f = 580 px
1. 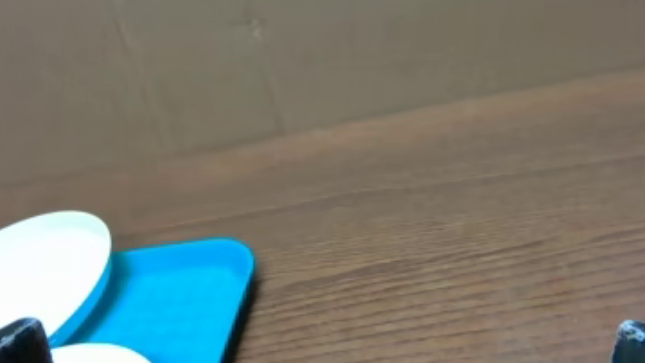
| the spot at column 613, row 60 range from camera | 578 millimetres. |
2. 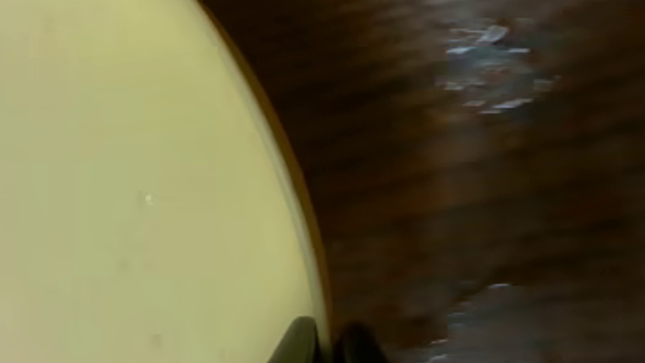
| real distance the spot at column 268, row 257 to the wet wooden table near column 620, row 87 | 96 millimetres. |
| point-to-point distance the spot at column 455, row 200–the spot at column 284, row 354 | 93 millimetres. |
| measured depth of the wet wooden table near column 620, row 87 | 140 millimetres. |
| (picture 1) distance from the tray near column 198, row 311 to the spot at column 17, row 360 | 341 millimetres. |
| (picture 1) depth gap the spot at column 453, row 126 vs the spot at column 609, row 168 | 129 millimetres. |
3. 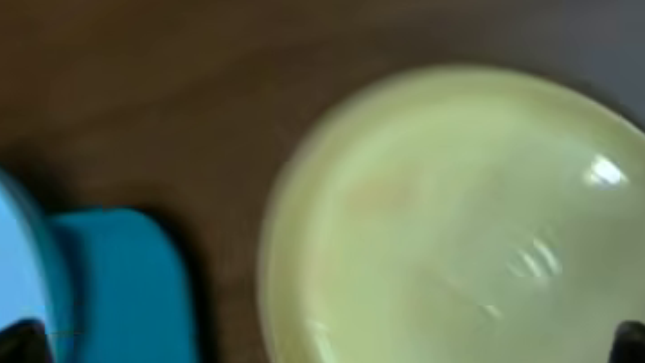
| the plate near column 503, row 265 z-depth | 222 millimetres. |
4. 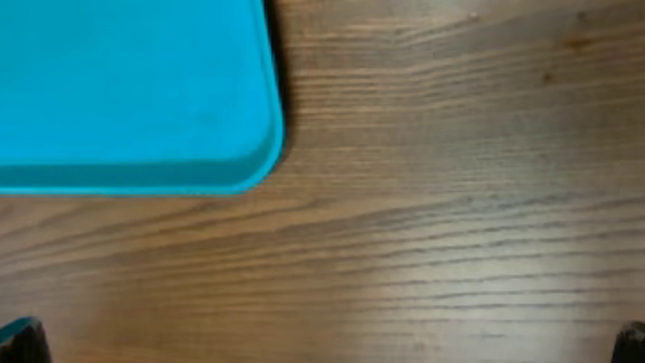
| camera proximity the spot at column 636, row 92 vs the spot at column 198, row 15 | The spot at column 636, row 92. |
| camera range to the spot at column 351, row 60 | 296 millimetres. |
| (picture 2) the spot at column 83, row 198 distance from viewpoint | 122 millimetres. |
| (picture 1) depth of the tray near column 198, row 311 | 420 millimetres. |
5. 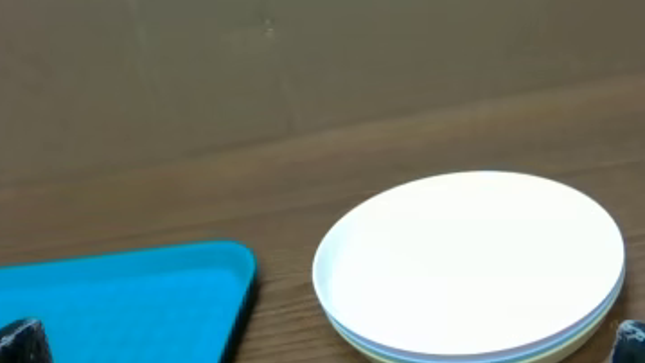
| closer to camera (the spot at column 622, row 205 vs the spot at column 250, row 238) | The spot at column 622, row 205. |
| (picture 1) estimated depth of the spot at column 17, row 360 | 88 millimetres. |
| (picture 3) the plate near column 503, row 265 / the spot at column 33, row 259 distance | 274 millimetres. |
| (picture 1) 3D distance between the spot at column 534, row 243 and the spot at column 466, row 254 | 46 millimetres. |
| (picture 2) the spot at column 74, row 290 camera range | 127 millimetres. |
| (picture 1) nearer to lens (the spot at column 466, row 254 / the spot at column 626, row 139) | The spot at column 466, row 254. |
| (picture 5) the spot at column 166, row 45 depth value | 643 millimetres. |
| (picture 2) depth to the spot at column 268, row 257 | 106 millimetres. |
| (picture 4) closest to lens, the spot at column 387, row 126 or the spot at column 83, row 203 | The spot at column 387, row 126. |
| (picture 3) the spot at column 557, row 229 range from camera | 209 millimetres. |
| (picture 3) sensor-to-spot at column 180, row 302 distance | 315 millimetres. |
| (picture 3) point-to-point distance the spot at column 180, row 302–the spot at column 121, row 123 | 110 millimetres. |
